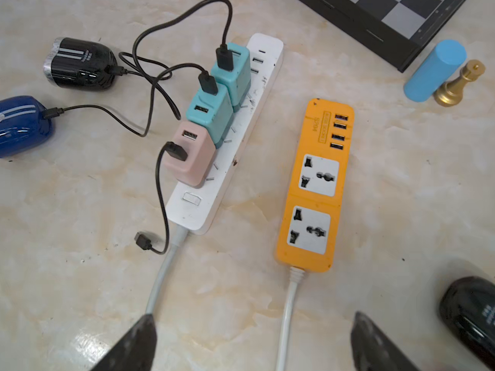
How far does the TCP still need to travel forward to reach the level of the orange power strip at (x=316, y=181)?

6.1 in

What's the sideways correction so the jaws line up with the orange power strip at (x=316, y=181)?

2.2 in to the right

